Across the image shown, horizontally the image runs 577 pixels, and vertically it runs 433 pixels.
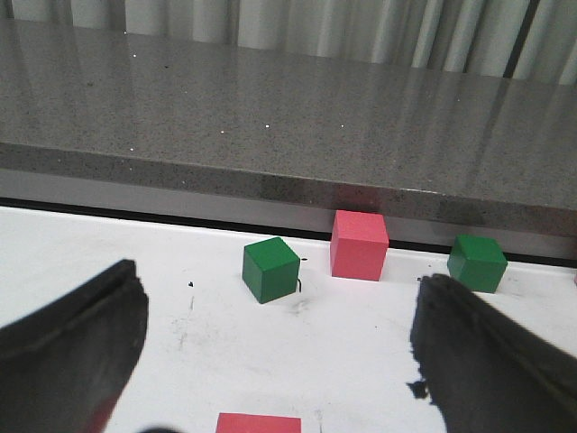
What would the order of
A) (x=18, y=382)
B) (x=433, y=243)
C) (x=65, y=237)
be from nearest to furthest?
(x=18, y=382)
(x=65, y=237)
(x=433, y=243)

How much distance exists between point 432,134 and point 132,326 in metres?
0.681

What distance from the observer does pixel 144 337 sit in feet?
0.353

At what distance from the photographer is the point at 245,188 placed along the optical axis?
56.7cm

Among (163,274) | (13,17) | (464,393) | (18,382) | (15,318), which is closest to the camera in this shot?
(18,382)

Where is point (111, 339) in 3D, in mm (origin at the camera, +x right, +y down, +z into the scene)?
(-37, 29, 91)

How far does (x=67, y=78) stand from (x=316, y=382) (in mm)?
650

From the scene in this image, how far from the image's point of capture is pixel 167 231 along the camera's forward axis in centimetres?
58.4

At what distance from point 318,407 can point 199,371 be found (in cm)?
11.3

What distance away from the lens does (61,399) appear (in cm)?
7.7

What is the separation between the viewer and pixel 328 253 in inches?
22.84

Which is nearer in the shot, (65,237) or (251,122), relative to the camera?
(65,237)

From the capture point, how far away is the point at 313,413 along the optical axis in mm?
389

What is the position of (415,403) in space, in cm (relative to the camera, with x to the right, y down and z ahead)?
(11.5, 19.0, 40.8)

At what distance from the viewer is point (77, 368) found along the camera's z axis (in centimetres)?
8.1

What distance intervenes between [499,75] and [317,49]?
440 millimetres

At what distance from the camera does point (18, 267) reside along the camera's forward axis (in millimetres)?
504

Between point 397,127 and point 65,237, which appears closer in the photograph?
point 65,237

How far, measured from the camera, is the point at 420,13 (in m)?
1.019

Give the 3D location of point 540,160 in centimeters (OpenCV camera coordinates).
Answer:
(38.1, -5.5, 67.6)

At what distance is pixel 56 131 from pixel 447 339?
0.616 metres

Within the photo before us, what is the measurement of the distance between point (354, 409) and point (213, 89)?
58.5 centimetres

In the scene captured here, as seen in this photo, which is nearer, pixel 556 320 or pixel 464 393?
pixel 464 393
